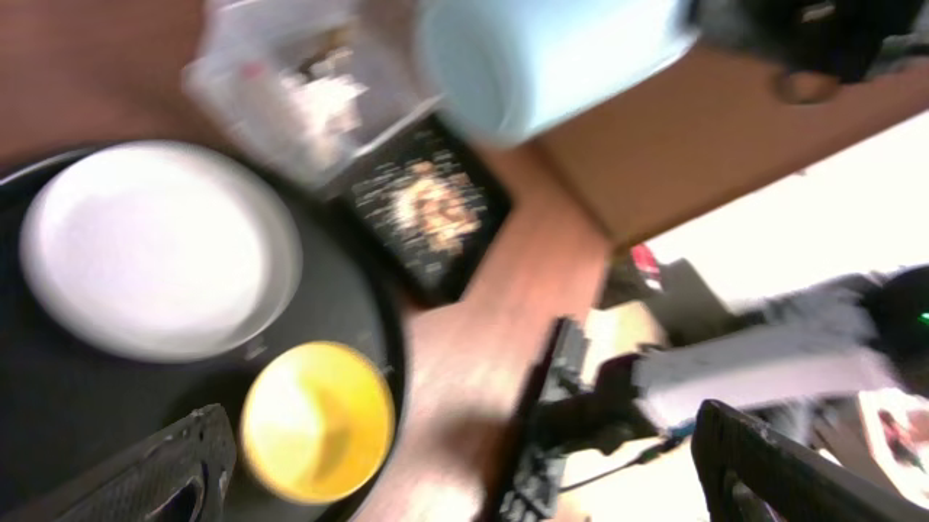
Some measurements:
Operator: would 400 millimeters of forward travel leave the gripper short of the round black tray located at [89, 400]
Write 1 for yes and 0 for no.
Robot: 0
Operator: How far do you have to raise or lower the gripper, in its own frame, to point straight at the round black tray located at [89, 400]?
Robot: Shift 152 millimeters down.
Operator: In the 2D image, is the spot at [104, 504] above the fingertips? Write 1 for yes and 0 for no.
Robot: 0.
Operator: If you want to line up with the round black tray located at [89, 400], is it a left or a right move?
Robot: Easy: left.
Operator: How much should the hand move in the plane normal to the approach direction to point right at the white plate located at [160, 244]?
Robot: Move 251 millimeters left and 84 millimeters down.
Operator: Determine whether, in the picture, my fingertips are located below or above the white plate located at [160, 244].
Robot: In the picture, the fingertips are below the white plate located at [160, 244].
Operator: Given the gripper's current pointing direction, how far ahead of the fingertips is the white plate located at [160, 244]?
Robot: Approx. 281 millimeters.
